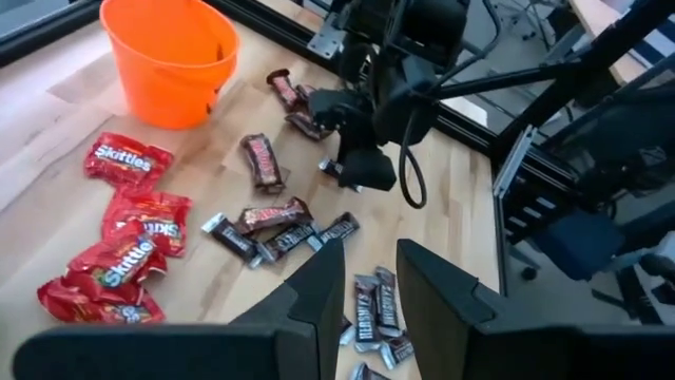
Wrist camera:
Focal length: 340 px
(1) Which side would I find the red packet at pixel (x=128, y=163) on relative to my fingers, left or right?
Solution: left
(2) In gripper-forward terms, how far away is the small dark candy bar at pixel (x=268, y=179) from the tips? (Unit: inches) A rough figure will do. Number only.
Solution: 13
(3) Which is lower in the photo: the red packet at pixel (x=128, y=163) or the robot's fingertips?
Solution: the robot's fingertips
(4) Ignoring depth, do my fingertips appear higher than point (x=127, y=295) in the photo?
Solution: yes
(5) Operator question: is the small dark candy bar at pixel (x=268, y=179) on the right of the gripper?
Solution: no
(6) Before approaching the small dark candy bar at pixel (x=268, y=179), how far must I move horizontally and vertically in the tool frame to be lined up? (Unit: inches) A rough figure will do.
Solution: left: 4 and down: 3
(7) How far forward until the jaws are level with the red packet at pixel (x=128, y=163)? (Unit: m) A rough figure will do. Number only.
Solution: 0.28
